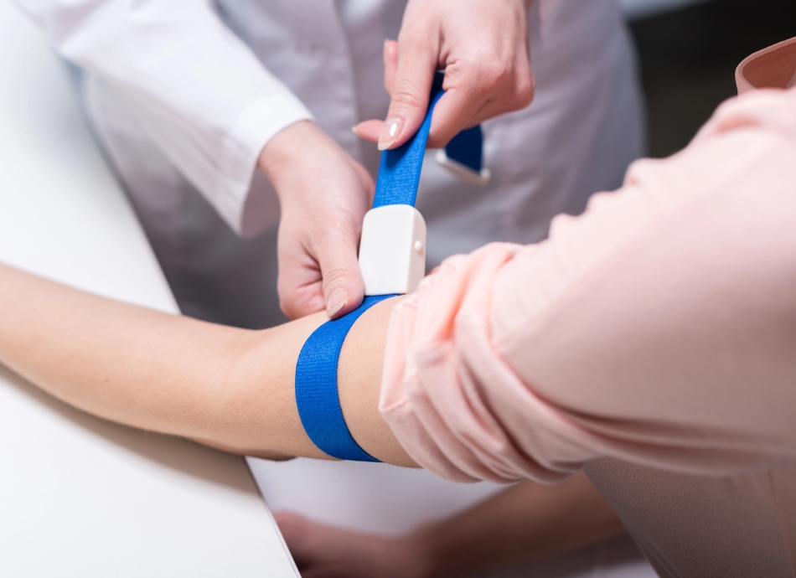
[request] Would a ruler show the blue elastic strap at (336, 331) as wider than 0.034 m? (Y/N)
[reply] N
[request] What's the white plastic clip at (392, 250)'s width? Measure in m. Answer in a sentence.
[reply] The real-world width of the white plastic clip at (392, 250) is close to 0.036 m.
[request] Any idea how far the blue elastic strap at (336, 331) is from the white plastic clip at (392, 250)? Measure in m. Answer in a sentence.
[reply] The blue elastic strap at (336, 331) and the white plastic clip at (392, 250) are 0.065 m apart.
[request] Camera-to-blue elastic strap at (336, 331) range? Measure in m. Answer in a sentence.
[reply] The blue elastic strap at (336, 331) is at a depth of 0.430 m.
